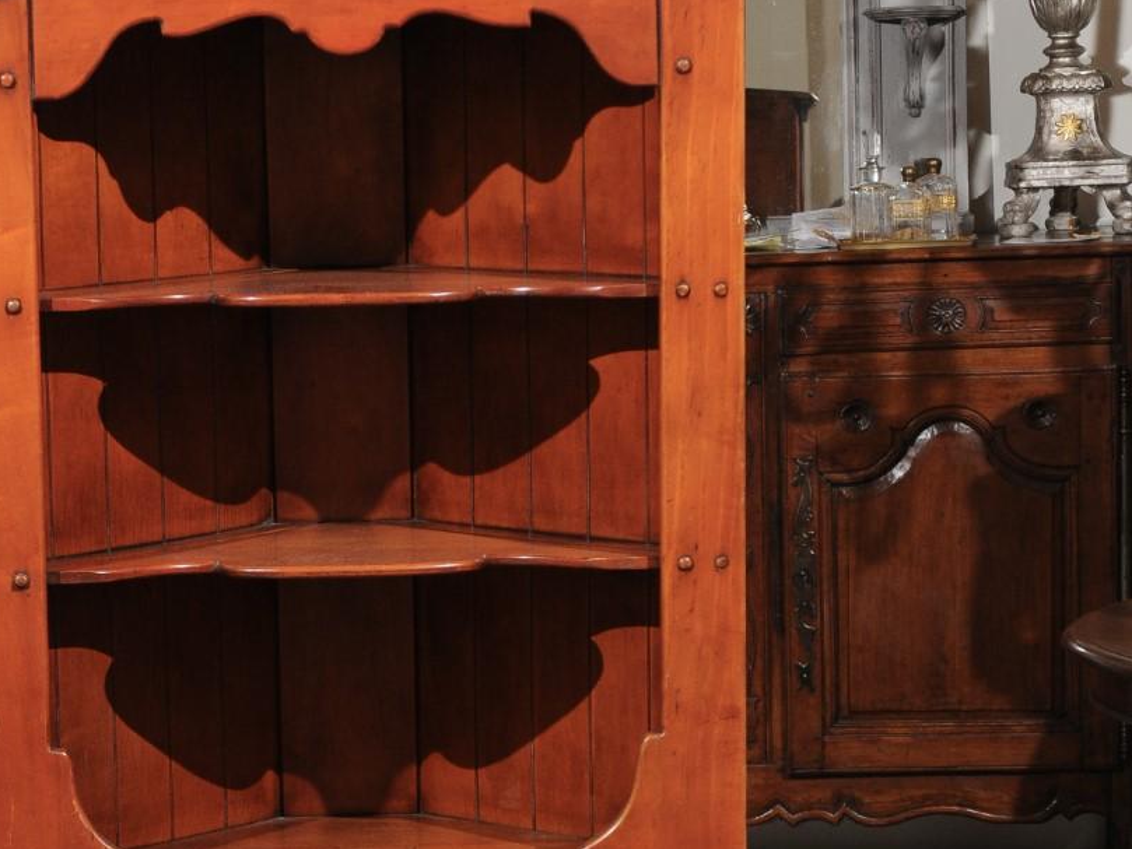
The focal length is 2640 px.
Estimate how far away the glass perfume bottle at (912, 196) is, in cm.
532.0
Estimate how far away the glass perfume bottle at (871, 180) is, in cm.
532.8
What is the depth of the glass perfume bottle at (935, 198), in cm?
531.6
